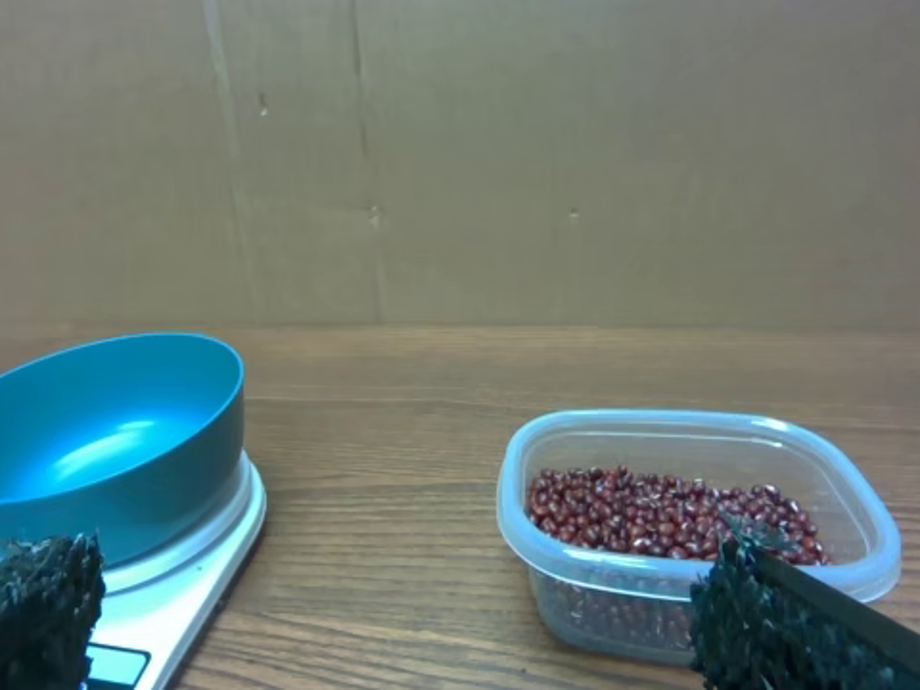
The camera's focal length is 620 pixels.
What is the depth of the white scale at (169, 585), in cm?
31.0
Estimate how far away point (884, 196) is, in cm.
51.5
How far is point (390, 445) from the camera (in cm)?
45.3
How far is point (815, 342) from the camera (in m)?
0.549
